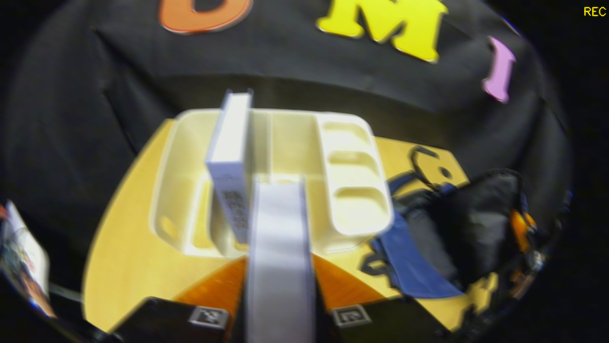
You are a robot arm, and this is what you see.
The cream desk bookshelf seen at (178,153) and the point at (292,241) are 10.8 in apart.
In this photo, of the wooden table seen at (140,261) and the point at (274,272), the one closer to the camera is the point at (274,272).
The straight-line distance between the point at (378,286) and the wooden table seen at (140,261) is 18.7 in.
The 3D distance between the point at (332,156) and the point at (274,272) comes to 9.5 in.
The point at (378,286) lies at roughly 12.4 in from the camera.
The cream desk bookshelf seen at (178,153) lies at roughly 11.2 in from the camera.
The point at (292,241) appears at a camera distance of 4.8 in.
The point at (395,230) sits 14.9 in from the camera.
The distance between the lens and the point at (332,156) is 12.4 in.
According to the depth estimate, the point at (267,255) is 4.4 in from the camera.
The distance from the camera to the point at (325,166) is 11.6 in.
